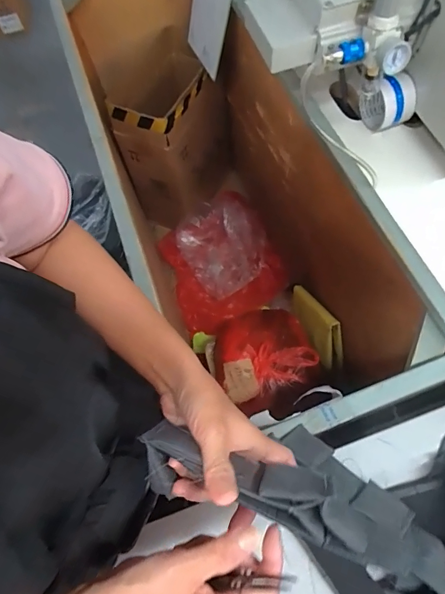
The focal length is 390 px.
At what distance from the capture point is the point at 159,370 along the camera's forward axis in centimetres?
33.0

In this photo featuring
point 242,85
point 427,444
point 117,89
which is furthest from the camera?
point 117,89

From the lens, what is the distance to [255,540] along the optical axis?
0.845 ft

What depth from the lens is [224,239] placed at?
148.5cm

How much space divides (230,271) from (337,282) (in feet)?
1.761

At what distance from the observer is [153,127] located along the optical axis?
1.102 m

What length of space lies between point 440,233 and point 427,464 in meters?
0.428

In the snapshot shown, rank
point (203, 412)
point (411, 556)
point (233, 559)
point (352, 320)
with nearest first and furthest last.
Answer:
1. point (233, 559)
2. point (203, 412)
3. point (411, 556)
4. point (352, 320)

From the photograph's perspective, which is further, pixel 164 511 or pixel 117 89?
pixel 117 89

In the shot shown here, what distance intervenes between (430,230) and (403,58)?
299 mm

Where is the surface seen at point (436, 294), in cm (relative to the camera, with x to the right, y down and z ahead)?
(30.6, -0.4, 54.6)

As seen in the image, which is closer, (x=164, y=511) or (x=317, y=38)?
(x=164, y=511)

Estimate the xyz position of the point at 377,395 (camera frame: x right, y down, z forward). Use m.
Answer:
(0.198, 0.126, 0.493)

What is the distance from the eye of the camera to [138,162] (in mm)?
1278

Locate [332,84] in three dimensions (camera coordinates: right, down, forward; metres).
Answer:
(0.236, -0.455, 0.821)

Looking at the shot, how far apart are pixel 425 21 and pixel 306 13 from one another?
7.09 inches

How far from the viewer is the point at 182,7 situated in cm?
122.5

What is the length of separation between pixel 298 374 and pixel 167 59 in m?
1.172

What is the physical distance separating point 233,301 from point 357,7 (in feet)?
3.194

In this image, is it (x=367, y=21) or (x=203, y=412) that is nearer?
(x=203, y=412)

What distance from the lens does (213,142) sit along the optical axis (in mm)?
1429

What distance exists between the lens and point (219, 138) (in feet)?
4.763

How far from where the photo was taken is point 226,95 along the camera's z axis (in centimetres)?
134.8
